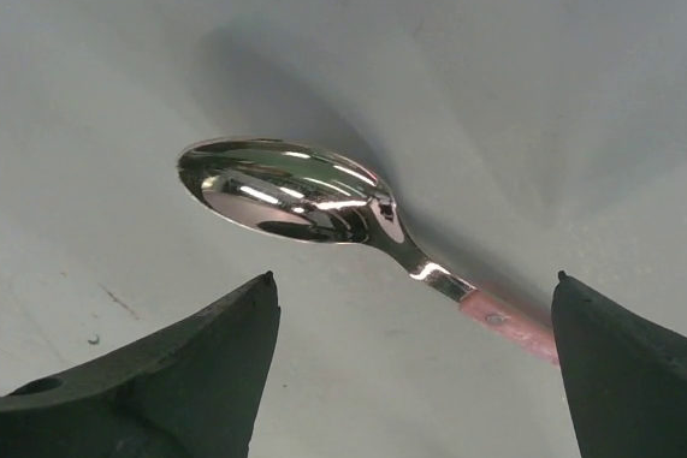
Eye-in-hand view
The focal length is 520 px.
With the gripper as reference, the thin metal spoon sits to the left.
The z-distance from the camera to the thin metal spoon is 6 inches.
